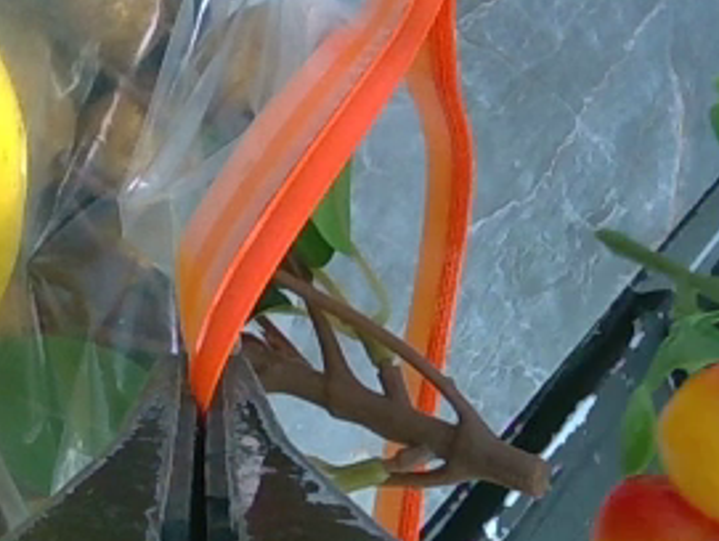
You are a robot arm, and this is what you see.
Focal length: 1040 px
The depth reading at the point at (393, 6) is 15.9 centimetres.
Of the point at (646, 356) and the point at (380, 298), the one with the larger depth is the point at (646, 356).
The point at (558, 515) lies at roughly 41.9 centimetres from the camera.
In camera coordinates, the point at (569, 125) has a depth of 43.5 centimetres.
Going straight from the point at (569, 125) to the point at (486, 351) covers 10.5 centimetres.
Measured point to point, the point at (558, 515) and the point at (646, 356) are 8.8 centimetres apart.
